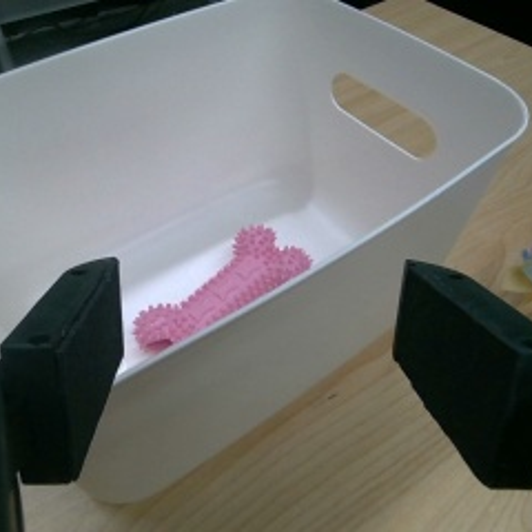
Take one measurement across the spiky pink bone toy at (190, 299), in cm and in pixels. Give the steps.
True size ≈ 10.3 cm
Opposite edges: (135, 333), (276, 248)
Size in the image = √((276 - 135)² + (333 - 248)²) = 165 px
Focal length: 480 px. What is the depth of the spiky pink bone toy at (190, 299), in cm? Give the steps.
Distance = focal length × true size / size in the image = 480 × 10.3 / 165 = 30.0 cm
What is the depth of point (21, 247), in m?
0.301
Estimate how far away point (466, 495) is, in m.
0.251
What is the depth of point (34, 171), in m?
0.278
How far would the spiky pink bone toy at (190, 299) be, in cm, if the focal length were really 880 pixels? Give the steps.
Distance = focal length × true size / size in the image = 880 × 10.3 / 165 = 54.9 cm
